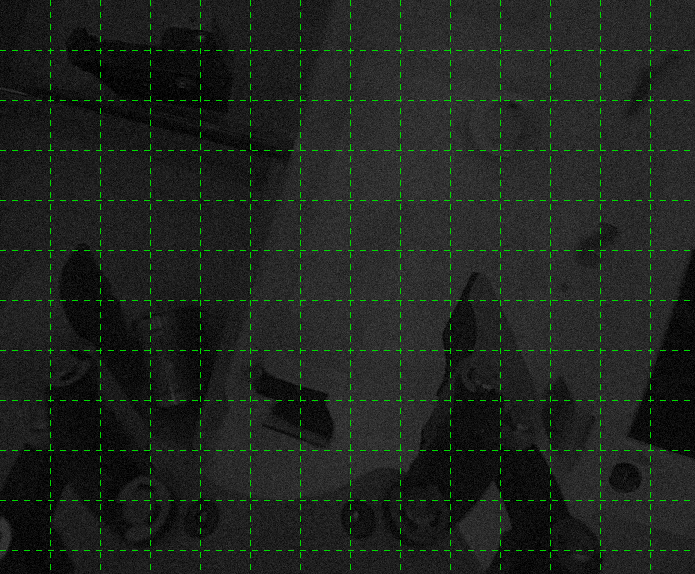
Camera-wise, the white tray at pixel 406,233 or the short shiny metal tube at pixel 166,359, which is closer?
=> The nearer one is the short shiny metal tube.
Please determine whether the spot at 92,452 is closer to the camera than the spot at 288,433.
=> Yes.
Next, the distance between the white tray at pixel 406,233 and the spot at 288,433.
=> Roughly 0.175 m.
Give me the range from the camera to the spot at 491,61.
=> 0.290 m.
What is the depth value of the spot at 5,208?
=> Depth: 0.295 m.
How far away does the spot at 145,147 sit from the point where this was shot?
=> It's roughly 0.293 m from the lens.
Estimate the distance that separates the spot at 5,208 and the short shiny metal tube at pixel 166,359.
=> About 0.235 m apart.
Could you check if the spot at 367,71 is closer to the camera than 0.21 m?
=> No.
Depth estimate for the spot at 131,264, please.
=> Maybe 0.303 m.
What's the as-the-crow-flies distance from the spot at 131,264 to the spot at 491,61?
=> Approximately 0.344 m.
